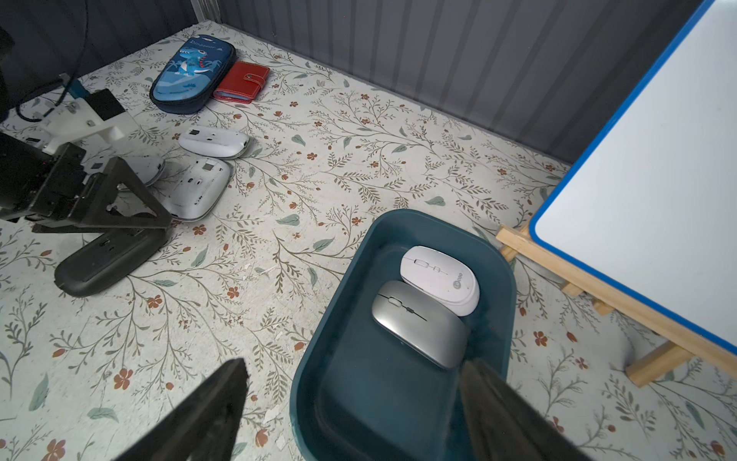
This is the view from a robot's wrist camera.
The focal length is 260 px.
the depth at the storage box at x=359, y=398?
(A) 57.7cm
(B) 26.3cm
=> (B)
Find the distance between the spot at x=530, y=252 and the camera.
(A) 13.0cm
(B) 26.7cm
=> (B)
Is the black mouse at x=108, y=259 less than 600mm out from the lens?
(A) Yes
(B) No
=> (A)
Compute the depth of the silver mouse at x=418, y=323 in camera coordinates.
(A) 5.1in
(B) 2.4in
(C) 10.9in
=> (C)
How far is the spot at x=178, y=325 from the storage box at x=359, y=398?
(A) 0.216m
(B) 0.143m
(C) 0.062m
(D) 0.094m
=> (A)
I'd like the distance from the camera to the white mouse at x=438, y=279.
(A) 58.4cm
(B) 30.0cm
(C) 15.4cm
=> (B)
